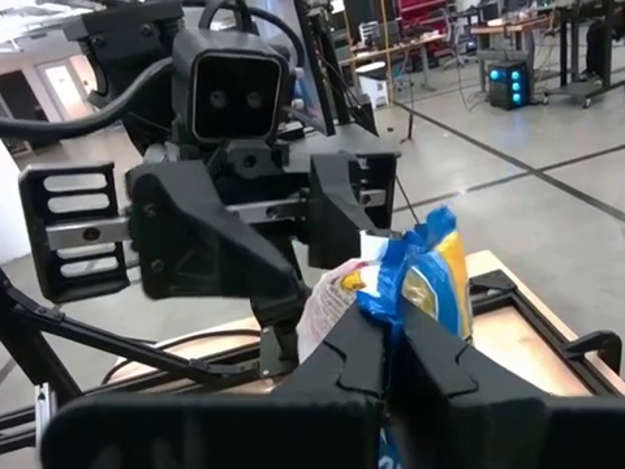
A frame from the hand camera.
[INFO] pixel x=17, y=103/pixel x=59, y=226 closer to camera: Pixel x=59, y=226
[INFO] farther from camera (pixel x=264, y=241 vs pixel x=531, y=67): Pixel x=531, y=67
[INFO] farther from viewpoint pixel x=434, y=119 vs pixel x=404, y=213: Pixel x=434, y=119
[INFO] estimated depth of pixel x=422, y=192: 3.15 m
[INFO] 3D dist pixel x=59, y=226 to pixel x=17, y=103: 5.56 m
